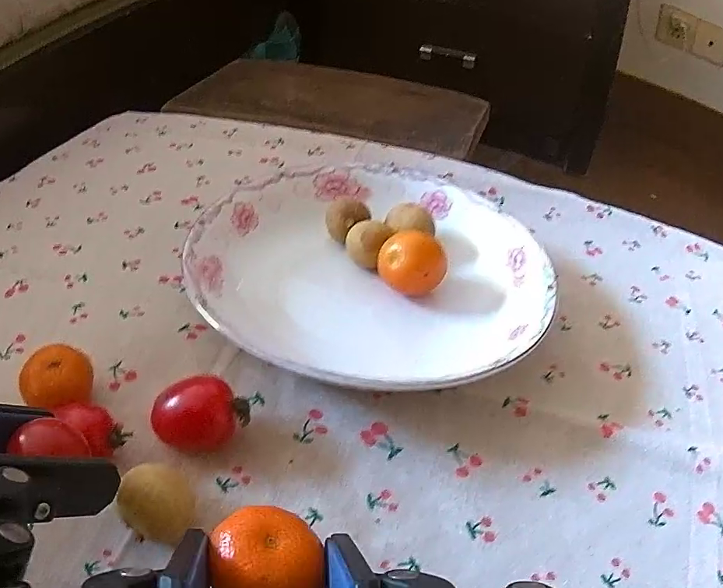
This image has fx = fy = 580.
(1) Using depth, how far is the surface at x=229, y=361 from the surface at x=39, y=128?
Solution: 36.0 cm
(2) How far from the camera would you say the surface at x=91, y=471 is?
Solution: 14.9 cm
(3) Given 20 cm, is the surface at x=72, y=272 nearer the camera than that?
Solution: No
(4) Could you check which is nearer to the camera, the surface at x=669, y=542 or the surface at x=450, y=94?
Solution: The surface at x=669, y=542
